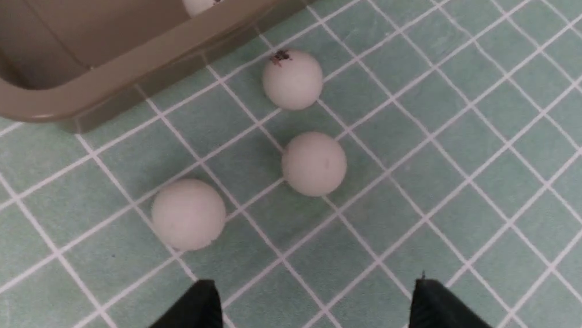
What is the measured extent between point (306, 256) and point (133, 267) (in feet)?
0.319

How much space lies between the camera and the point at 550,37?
43.8 centimetres

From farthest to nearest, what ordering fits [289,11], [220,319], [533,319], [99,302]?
[289,11] → [533,319] → [99,302] → [220,319]

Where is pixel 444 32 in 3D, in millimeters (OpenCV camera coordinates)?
(121, -104, 414)

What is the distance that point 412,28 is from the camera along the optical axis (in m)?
0.409

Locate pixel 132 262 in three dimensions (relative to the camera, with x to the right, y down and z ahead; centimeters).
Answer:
(-8.7, 5.4, 28.7)

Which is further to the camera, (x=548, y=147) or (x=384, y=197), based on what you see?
(x=548, y=147)

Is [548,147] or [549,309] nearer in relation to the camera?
[549,309]

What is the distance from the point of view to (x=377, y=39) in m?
0.396

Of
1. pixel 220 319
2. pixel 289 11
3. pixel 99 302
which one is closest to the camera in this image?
pixel 220 319

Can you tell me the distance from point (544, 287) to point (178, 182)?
24.2 cm

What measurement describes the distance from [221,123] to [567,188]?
0.251 metres

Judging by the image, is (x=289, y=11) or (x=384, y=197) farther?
(x=289, y=11)

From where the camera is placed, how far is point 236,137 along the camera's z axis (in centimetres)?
33.4

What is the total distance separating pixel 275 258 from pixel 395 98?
0.493 ft

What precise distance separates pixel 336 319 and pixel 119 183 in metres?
0.147

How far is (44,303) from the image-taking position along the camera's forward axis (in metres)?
0.269

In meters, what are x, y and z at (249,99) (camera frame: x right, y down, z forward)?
(-0.028, -0.042, 0.348)

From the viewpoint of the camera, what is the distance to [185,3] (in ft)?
1.131

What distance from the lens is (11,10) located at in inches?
13.26

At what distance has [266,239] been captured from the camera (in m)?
0.308

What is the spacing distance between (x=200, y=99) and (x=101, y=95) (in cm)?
11.4

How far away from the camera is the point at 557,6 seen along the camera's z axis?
45.7cm
